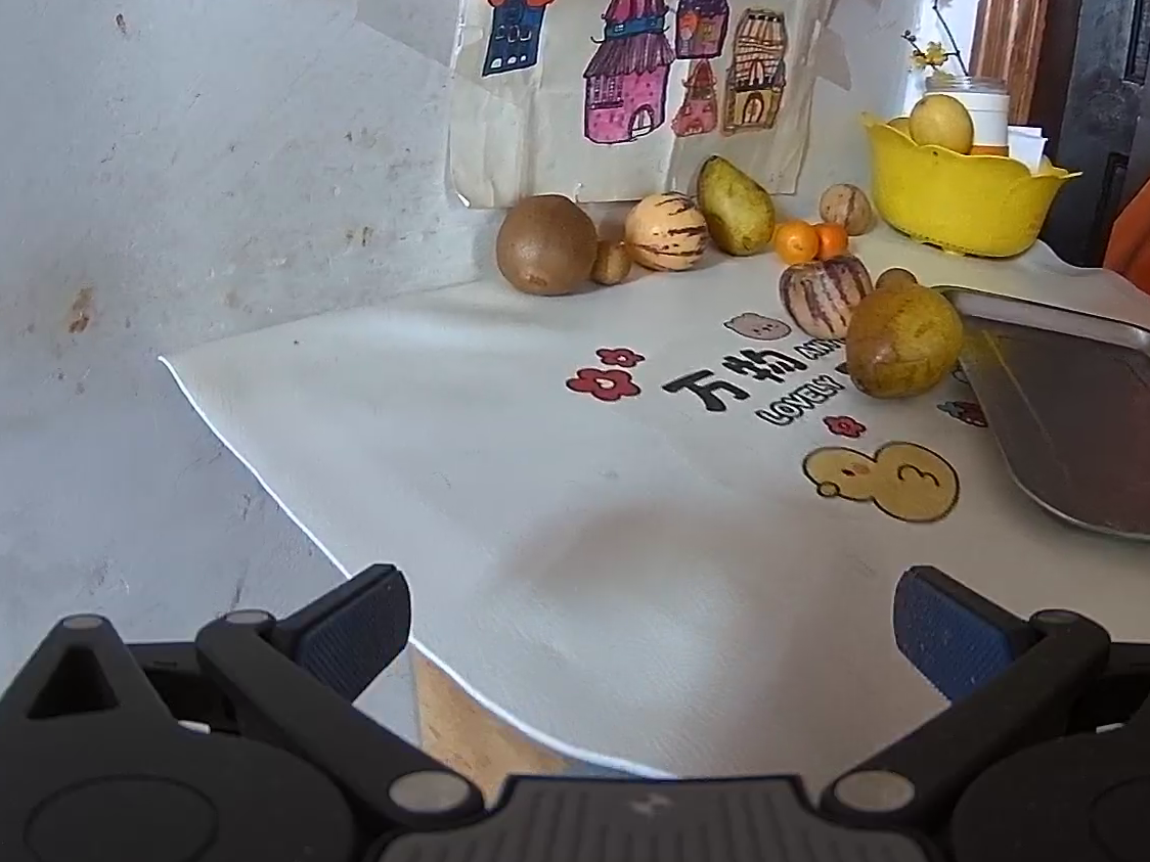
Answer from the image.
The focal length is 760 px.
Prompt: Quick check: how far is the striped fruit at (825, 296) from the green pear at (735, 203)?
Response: 15.9 centimeters

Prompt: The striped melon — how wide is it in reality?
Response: 5.3 centimeters

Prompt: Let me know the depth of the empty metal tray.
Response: 35.5 centimeters

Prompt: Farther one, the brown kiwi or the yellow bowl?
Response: the yellow bowl

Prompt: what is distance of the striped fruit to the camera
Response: 38.6 centimeters

